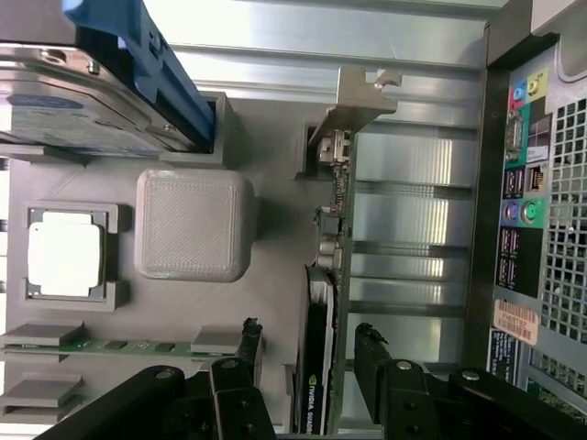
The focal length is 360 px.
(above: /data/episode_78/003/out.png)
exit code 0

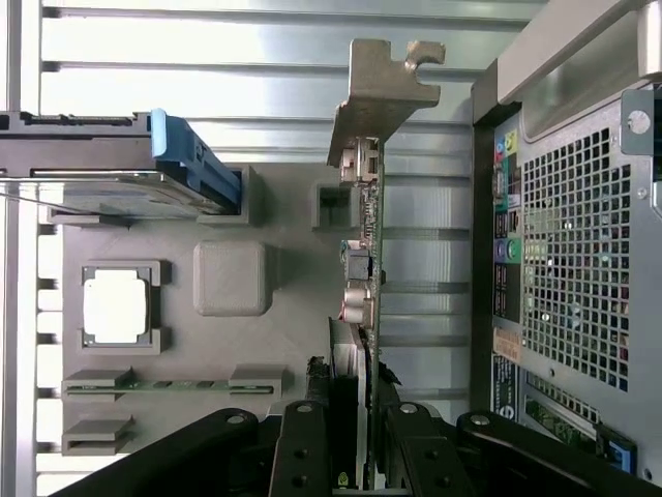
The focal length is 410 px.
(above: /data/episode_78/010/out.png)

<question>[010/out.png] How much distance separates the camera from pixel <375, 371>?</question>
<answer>The depth is 12.7 cm.</answer>
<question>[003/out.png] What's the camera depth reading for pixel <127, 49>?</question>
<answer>8.8 cm from the camera.</answer>
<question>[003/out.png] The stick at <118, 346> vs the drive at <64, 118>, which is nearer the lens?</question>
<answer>The closer one is the drive.</answer>
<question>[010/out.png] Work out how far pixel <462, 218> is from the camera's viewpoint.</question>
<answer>About 30.5 cm.</answer>
